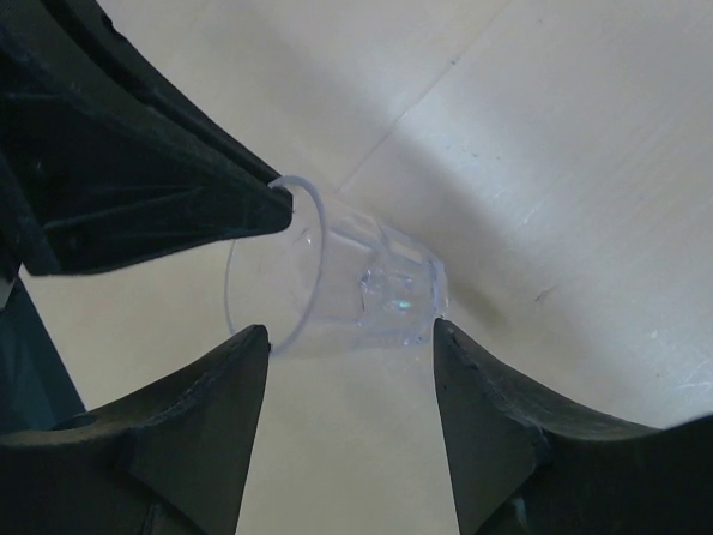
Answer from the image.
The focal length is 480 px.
1. What is the distance between the camera and pixel (131, 390) in cm?
The camera is 38.5 cm from pixel (131, 390).
2. Estimate the real-world distance between pixel (623, 84) and pixel (236, 383). Give it in cm.
roughly 24.7 cm
3. How much distance separates the camera from pixel (623, 84) in cm?
The depth is 24.5 cm.
4. Can you measure pixel (373, 427) to pixel (131, 390) in cm?
They're about 21.5 cm apart.
5. Can you estimate how far pixel (290, 95) is from pixel (642, 137) in cm?
Estimated: 22.5 cm.
